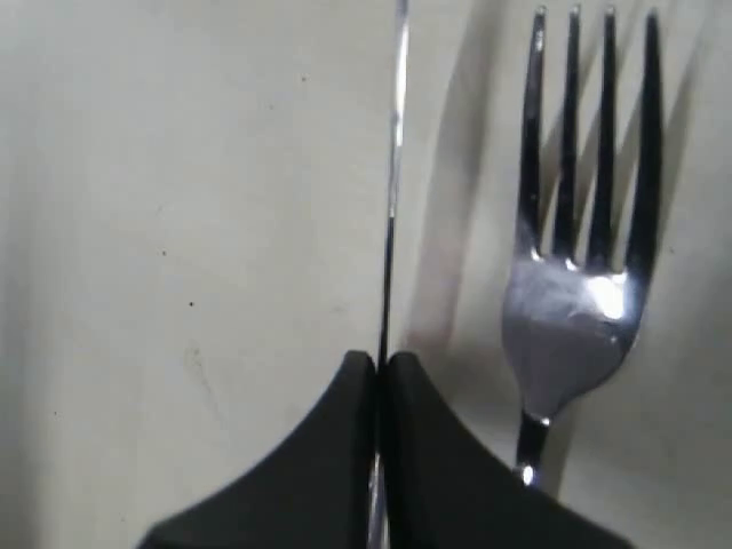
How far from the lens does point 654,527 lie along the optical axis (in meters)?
0.11

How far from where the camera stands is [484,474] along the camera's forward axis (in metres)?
0.07

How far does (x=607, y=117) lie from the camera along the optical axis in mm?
106

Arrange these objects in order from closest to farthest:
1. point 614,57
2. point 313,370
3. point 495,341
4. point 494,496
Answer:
1. point 494,496
2. point 614,57
3. point 495,341
4. point 313,370

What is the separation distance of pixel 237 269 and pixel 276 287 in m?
0.02

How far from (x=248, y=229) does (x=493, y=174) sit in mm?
77

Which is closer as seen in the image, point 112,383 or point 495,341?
point 495,341

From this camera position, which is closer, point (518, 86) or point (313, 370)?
point (518, 86)

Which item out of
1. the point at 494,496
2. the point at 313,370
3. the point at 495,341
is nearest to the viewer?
the point at 494,496

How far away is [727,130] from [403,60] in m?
0.07

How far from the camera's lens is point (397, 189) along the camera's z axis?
0.13 metres

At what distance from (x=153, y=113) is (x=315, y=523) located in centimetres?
15.8

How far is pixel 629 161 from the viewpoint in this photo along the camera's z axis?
10.6cm

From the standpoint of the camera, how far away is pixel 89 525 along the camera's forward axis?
0.24m

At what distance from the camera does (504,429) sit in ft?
0.42

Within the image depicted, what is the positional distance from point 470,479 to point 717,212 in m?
0.07

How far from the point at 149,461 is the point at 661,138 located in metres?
0.20

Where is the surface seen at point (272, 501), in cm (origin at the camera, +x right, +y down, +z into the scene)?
(-1.0, 2.7, 6.3)

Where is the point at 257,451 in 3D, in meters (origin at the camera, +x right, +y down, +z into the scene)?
(-0.033, 0.061, 0.174)

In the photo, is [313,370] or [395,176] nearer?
[395,176]

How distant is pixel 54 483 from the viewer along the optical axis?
25.4 cm

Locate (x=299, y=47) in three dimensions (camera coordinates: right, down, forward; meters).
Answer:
(-0.017, -0.053, 0.146)

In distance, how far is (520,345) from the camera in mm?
122
